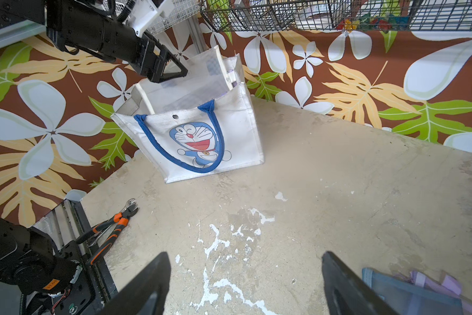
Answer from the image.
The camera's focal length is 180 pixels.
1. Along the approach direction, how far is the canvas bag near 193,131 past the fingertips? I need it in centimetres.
35.4 cm
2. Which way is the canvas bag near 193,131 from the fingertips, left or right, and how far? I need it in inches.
left 5.0 in
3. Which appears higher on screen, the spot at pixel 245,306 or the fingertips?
the fingertips
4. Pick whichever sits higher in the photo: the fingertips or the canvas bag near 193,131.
the canvas bag near 193,131
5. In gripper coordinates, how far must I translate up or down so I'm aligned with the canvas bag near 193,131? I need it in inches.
down 2.0 in
